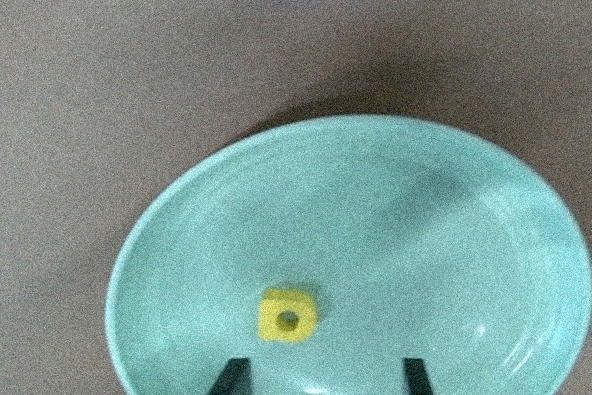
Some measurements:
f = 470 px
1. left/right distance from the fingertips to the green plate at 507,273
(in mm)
right: 77 mm
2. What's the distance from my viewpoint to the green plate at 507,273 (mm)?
202 mm
